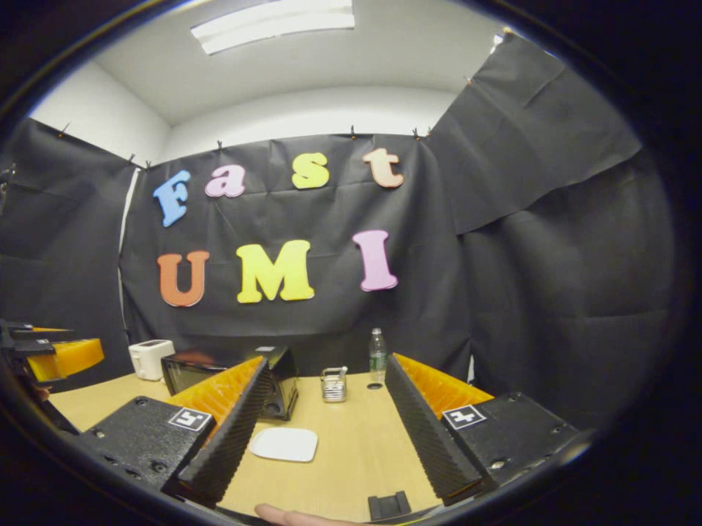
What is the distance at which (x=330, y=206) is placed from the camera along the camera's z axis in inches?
45.97

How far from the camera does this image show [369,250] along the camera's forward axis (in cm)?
107.6

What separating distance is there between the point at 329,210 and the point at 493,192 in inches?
31.03

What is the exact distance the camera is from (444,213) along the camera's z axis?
3.656ft

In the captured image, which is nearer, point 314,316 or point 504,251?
point 504,251

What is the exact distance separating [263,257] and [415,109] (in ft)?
7.240

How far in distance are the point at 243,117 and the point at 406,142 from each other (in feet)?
5.878

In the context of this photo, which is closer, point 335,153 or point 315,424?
point 315,424

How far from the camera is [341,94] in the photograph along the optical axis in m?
1.900

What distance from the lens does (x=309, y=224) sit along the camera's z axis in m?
1.131

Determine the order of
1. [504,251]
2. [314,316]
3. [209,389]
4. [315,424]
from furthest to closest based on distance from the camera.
[314,316], [504,251], [315,424], [209,389]

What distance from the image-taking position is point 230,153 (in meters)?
1.220

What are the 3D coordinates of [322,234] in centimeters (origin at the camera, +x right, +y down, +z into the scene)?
(-13.7, -15.8, 112.1)

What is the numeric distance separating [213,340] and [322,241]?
0.728 metres

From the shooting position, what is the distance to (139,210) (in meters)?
1.039

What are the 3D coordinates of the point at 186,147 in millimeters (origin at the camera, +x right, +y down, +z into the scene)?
(-1667, -1415, 1734)

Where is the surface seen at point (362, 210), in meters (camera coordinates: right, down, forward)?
(0.060, -0.298, 1.146)

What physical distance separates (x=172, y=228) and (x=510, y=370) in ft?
5.980

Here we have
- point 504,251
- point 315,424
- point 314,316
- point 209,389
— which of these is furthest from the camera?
point 314,316

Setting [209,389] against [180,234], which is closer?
[209,389]

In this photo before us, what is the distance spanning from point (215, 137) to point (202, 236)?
60.40 inches

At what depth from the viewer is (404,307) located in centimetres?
102.6

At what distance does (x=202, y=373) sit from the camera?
463 millimetres
